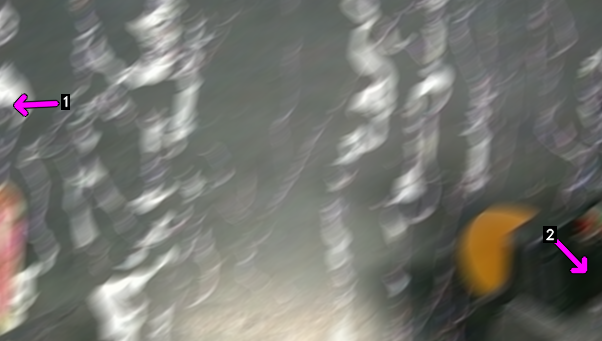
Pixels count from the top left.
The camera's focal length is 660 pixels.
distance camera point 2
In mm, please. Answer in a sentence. Point 2 has a depth from the camera of 300 mm.
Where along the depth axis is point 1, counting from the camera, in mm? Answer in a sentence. The distance between the camera and point 1 comes out to 376 mm.
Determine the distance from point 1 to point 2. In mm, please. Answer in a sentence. Going straight from point 1 to point 2 covers 312 mm.
